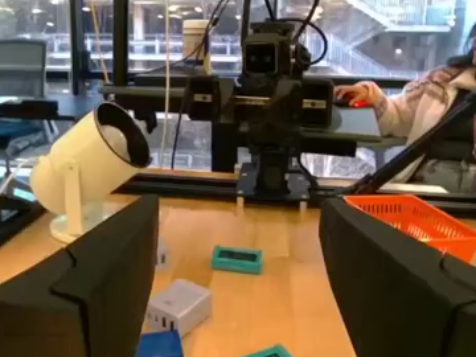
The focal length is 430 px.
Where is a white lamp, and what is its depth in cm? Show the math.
Pixel: (98, 155)
Endpoints: (49, 211), (135, 125)
Apparent size = √((135 - 49)² + (211 - 125)²) = 122 px
Actual size ≈ 16.7 cm
Distance = focal length × actual size / apparent size = 430 × 16.7 / 122 = 58.9 cm
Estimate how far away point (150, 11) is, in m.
3.268
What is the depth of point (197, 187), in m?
0.793
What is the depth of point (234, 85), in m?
0.560
